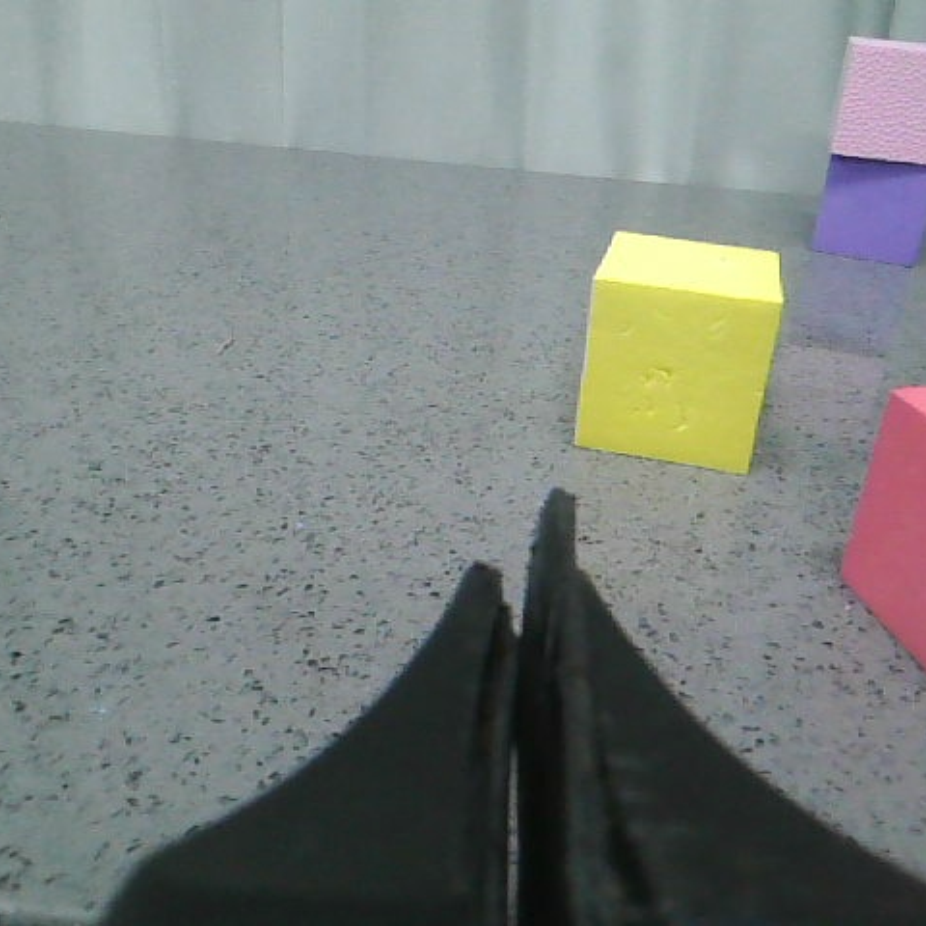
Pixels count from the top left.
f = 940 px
Operator: To drag a cursor across this photo from the bottom block near [874, 213] to the yellow cube near [685, 313], which way would you move the mouse, left or right?
Robot: left
Operator: If the centre marker had to be moved to sit on the yellow cube near [685, 313], should the marker go right or left?
Robot: right
Operator: Would the bottom block near [874, 213] lead if the bottom block near [874, 213] and the yellow cube near [685, 313] got reeled in toward the camera together?
Robot: no
